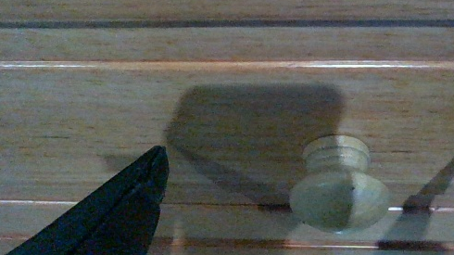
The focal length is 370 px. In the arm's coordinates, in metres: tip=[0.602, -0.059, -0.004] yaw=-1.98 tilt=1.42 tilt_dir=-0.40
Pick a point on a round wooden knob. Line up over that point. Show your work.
Round wooden knob: at (339, 187)
Going straight down, the gripper lands at: (312, 162)
Offset right in the picture ≈ 0.005 m
Offset up in the picture ≈ -0.014 m
Picture right, in the arm's axes = (cos(yaw), sin(yaw)) = (cos(-1.98), sin(-1.98)) = (-0.398, -0.917)
Picture up, in the arm's axes = (-sin(yaw), cos(yaw)) = (0.917, -0.398)
Move = offset right · picture right + offset up · picture up = 0.005 · (-0.398, -0.917) + (-0.014) · (0.917, -0.398) = (-0.015, 0.001) m
New position = tip + move = (0.602, -0.059) + (-0.015, 0.001) = (0.587, -0.058) m
Length of the move = √((-0.015)² + 0.001²) = 0.015 m
Already lined up (within 0.02 m)? 0.015 < 0.02, so yes
